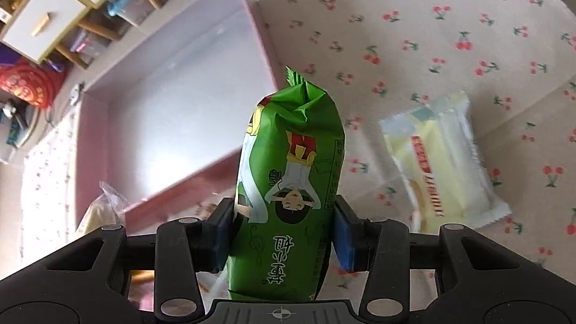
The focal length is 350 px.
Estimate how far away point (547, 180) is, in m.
0.172
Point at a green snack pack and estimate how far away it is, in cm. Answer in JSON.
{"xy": [292, 177], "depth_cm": 11.5}
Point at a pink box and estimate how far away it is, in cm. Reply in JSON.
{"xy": [173, 87], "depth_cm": 37.8}
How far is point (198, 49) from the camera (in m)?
0.384
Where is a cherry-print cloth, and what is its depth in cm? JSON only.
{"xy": [446, 7], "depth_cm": 25.6}
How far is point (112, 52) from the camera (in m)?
1.203
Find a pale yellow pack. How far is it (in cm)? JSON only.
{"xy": [442, 160], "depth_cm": 20.1}
